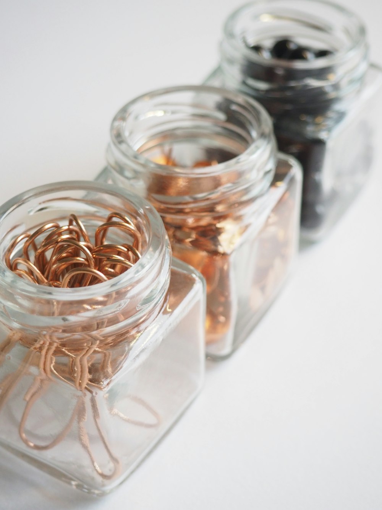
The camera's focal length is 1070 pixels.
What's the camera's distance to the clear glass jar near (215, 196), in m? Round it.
0.24 m
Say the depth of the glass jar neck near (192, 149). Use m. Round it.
0.28 m
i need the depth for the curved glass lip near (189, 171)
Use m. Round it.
0.24 m
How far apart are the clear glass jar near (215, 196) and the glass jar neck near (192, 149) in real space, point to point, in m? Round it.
0.04 m
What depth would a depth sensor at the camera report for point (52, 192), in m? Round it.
0.24 m
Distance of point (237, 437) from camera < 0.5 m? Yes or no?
yes
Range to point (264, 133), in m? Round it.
0.25 m
